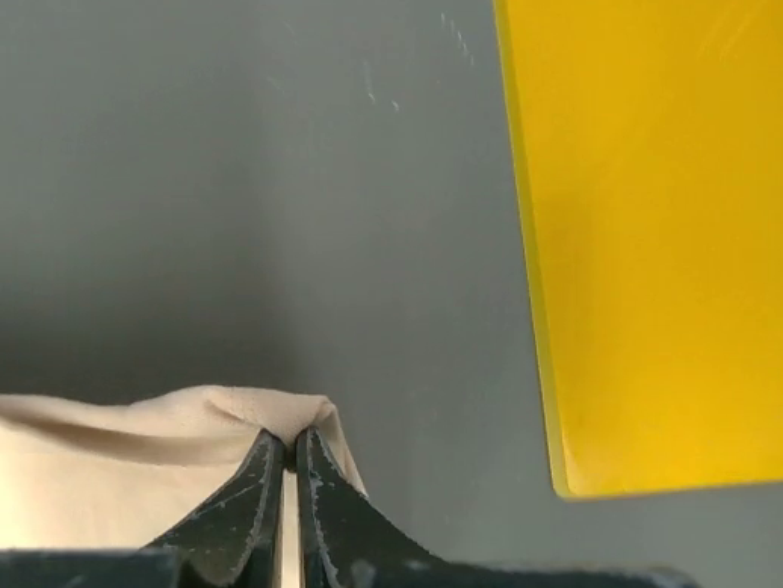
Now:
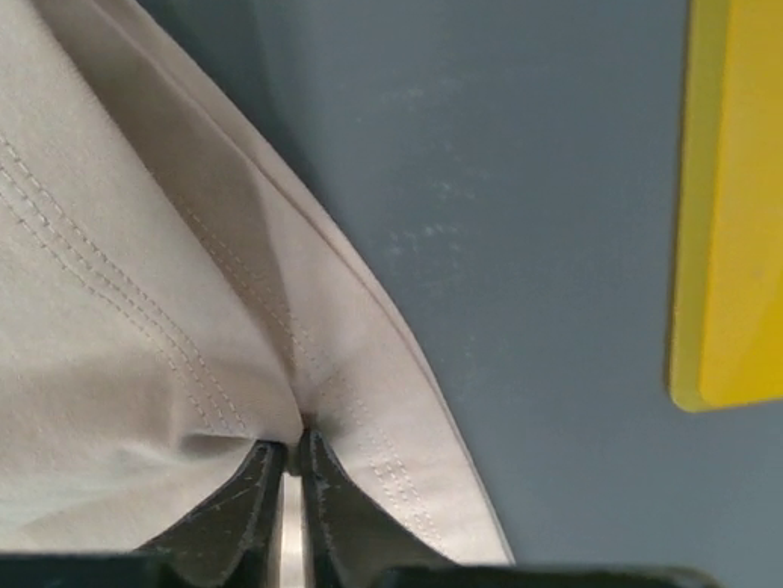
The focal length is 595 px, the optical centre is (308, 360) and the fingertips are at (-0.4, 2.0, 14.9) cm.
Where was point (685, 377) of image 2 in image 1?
[558, 474]
